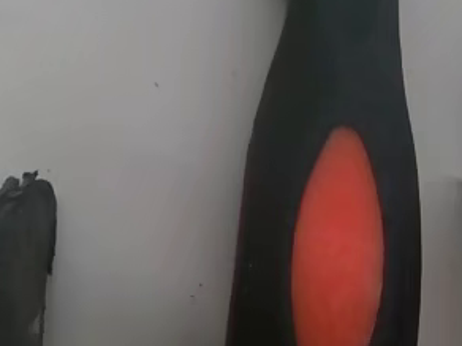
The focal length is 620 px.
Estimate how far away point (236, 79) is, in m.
0.105
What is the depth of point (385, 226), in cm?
8.0
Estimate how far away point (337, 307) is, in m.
0.077
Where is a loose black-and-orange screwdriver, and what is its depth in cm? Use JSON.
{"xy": [326, 223], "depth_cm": 8.0}
